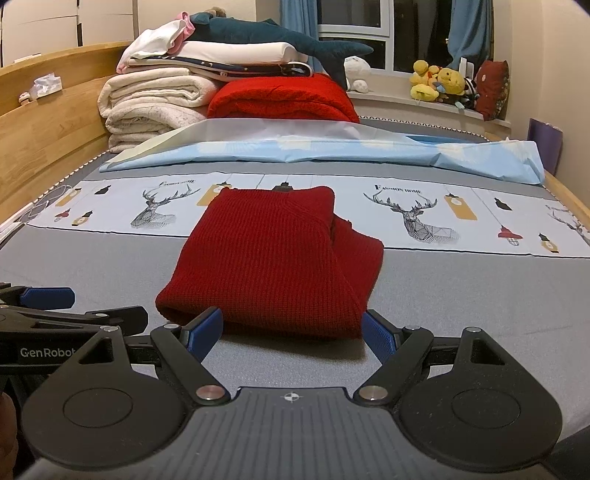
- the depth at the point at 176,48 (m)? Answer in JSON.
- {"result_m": 0.926}
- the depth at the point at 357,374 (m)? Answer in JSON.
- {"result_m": 0.298}
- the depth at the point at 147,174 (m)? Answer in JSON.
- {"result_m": 0.855}
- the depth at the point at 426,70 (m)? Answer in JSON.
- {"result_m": 1.294}
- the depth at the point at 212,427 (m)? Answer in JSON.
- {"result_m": 0.045}
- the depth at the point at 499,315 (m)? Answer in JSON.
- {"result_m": 0.342}
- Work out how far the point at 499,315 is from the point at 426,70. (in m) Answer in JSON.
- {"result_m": 1.600}
